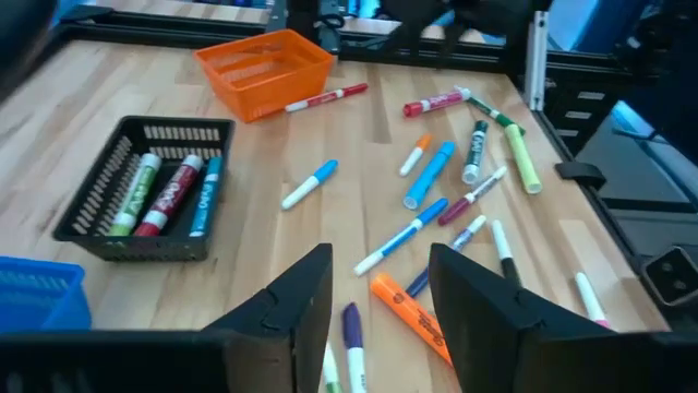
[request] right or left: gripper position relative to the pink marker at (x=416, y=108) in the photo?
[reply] left
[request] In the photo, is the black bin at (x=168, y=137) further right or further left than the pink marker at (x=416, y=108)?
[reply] left
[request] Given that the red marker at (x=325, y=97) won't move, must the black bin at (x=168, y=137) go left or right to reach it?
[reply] right
